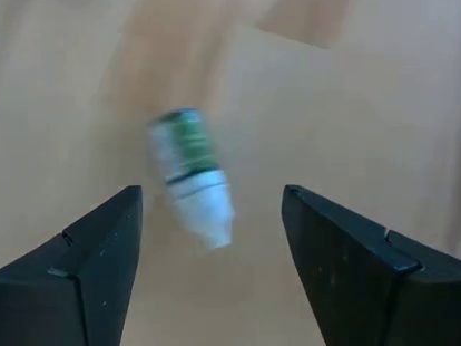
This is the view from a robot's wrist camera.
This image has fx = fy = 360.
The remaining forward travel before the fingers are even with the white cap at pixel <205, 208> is 0.012 m.
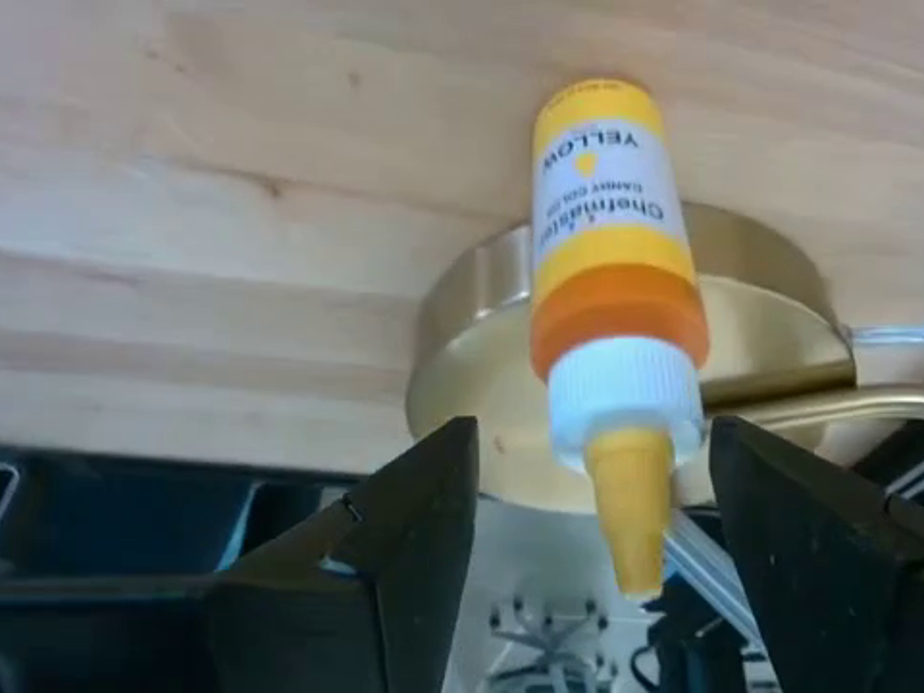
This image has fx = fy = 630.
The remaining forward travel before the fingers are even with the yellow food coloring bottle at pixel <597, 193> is 0.034 m.
